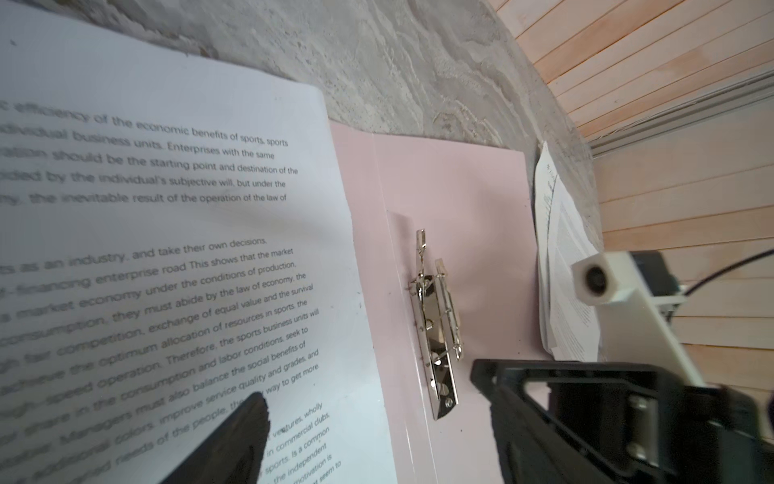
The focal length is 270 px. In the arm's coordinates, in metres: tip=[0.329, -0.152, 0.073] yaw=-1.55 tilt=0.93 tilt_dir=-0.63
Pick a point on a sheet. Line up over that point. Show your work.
Sheet: at (181, 291)
Spot straight below the gripper: (301, 377)
Gap right in the picture ≈ -0.055 m
Gap up in the picture ≈ 0.038 m
Picture right, in the arm's axes = (cos(yaw), sin(yaw)) = (cos(-1.55), sin(-1.55)) = (0.021, -1.000)
Picture up, in the arm's axes = (-sin(yaw), cos(yaw)) = (1.000, 0.021)
Move = gap right × picture right + gap up × picture up = -0.055 × (0.021, -1.000) + 0.038 × (1.000, 0.021) = (0.037, 0.056) m
Goal = tip + move = (0.329, -0.152) + (0.037, 0.056) = (0.366, -0.096) m
Length of the move = √(0.037² + 0.056²) = 0.067 m
Lined up before the move (within 0.02 m)? 0.067 ≥ 0.02, so no
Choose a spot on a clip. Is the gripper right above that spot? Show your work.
Clip: at (436, 320)
Spot straight below the gripper: (301, 377)
Gap right in the picture ≈ 0.101 m
Gap up in the picture ≈ 0.025 m
Picture right, in the arm's axes = (cos(yaw), sin(yaw)) = (cos(-1.55), sin(-1.55)) = (0.021, -1.000)
Picture up, in the arm's axes = (-sin(yaw), cos(yaw)) = (1.000, 0.021)
Move = gap right × picture right + gap up × picture up = 0.101 × (0.021, -1.000) + 0.025 × (1.000, 0.021) = (0.027, -0.100) m
Goal = tip + move = (0.329, -0.152) + (0.027, -0.100) = (0.356, -0.252) m
Length of the move = √(0.027² + (-0.100)²) = 0.104 m
Lined up (within 0.02 m)? 0.104 ≥ 0.02, so no
